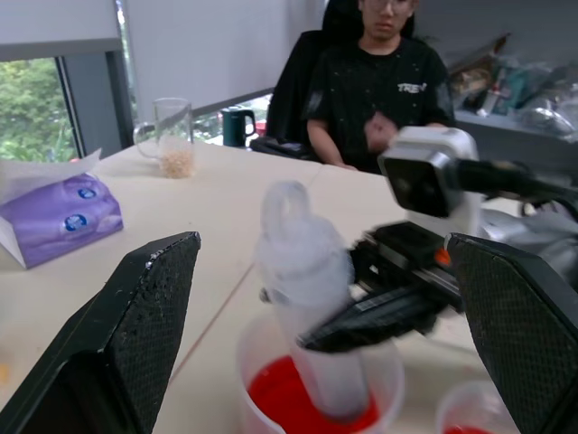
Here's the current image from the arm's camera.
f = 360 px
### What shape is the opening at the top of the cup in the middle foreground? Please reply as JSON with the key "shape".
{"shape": "round"}

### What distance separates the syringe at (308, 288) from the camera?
about 15.3 centimeters

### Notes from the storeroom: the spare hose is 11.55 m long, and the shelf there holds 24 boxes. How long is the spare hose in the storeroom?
The spare hose is 11.55 m long.

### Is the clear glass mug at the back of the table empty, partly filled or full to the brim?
Partly filled

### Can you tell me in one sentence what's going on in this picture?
A robotic gripper holds a translucent plunger-like tube in a cup of red liquid on a pale table, while a person in a dark T-shirt sits on the far side.

